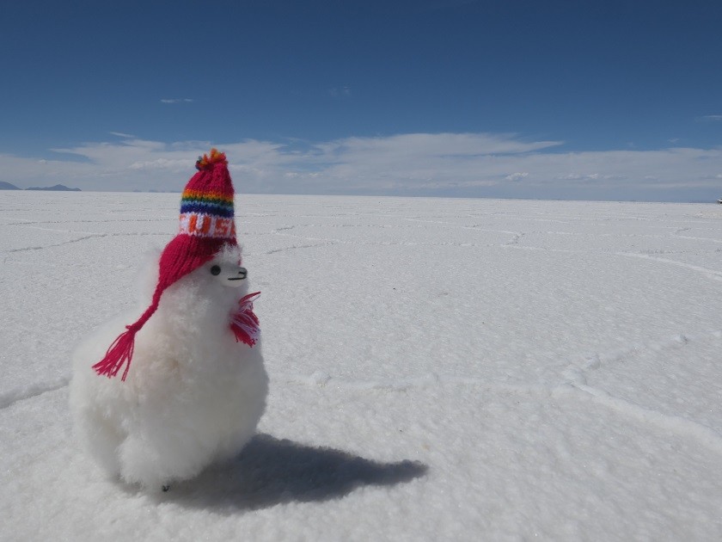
Would you mind estimating how wide the red tassel located at [246, 321] is? Use centimetres.
Answer: About 1.6 centimetres
Does the white plush llama toy located at [179, 355] stretch wider than 4 centimetres? (yes/no)
Answer: Yes
How distant is the rainbow striped knit hat located at [186, 245] from the white plush llama toy located at [179, 355]? Use centimetres.
Answer: About 6.2 centimetres
Measure longest side of the rainbow striped knit hat located at [186, 245]. Use centimetres.
Answer: About 14.0 centimetres
